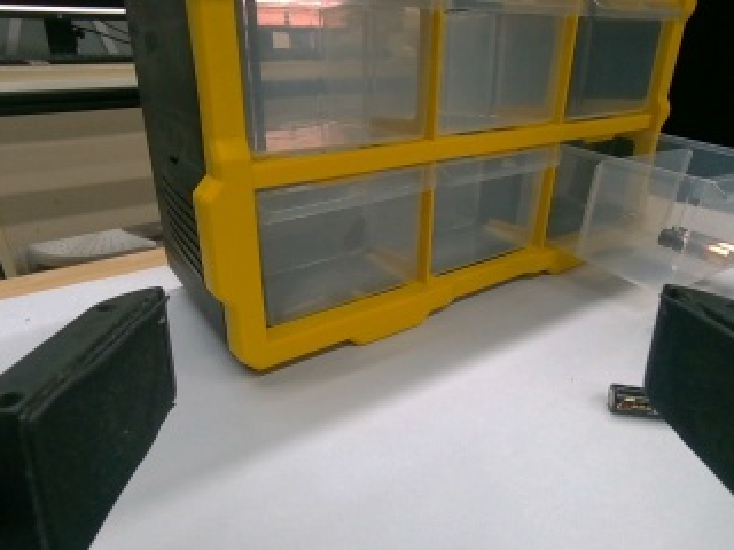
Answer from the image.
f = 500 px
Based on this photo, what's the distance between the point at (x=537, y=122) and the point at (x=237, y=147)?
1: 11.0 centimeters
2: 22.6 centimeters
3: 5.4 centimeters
2
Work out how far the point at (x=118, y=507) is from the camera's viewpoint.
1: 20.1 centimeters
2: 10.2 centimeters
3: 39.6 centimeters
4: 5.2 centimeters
1
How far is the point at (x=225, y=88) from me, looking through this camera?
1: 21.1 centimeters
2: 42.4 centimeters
1
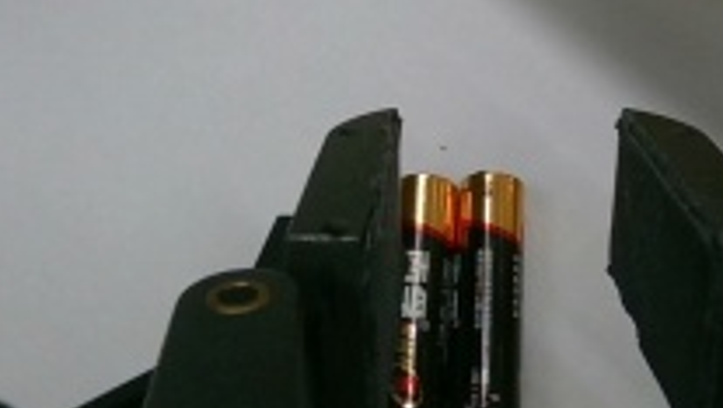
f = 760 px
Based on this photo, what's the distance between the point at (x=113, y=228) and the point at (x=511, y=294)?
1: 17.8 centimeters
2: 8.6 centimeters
2
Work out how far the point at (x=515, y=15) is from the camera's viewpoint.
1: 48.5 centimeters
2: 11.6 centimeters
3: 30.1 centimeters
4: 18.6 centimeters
4
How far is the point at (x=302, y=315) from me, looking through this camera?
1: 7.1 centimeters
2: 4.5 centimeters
1
